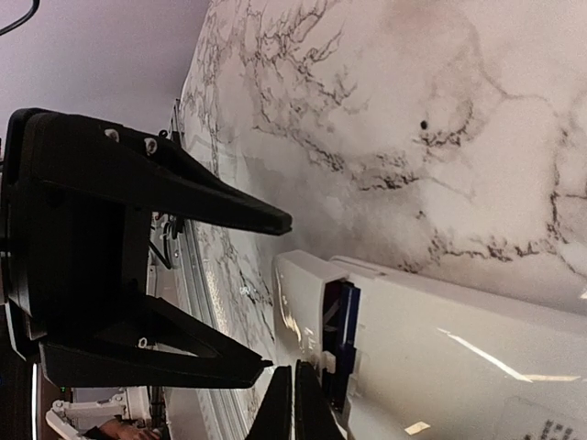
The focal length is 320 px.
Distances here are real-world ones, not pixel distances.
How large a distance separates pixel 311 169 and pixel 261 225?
2.34 inches

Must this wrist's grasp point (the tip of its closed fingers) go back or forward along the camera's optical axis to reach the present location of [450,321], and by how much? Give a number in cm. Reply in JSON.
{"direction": "back", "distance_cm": 3.9}

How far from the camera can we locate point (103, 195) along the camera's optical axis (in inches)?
2.99

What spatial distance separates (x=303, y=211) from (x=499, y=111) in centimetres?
9.2

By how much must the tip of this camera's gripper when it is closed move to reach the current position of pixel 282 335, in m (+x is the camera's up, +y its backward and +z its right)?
(0.008, -0.018, -0.003)

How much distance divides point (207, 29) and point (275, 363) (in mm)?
425

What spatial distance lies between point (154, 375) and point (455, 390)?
0.275 feet

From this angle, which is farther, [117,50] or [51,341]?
[117,50]

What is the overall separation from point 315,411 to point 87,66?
0.628 metres

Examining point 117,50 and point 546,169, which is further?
point 117,50

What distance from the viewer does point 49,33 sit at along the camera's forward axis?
1.247 ft

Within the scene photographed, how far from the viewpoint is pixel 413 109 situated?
8.7cm

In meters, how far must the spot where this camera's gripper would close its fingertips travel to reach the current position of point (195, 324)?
0.047

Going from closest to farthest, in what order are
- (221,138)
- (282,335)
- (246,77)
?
(282,335), (246,77), (221,138)

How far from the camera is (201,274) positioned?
11.53 inches

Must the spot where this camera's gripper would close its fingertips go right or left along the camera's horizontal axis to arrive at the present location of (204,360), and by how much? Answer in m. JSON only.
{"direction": "left", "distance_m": 0.029}

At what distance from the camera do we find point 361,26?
0.108m

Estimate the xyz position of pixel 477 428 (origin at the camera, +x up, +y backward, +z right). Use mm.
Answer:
(-41, -44, 37)

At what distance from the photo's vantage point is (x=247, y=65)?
0.720 ft

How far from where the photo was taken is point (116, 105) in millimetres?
540

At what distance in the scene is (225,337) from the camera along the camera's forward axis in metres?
0.111

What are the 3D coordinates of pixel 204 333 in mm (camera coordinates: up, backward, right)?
(-44, -114, -32)

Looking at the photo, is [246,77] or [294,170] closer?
[294,170]

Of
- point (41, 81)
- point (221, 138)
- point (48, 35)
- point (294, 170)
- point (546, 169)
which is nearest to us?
point (546, 169)

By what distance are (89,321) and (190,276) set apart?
23.7 centimetres

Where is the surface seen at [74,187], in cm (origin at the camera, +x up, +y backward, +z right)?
(0.9, -7.5, -5.9)

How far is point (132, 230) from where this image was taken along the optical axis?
4.92 inches
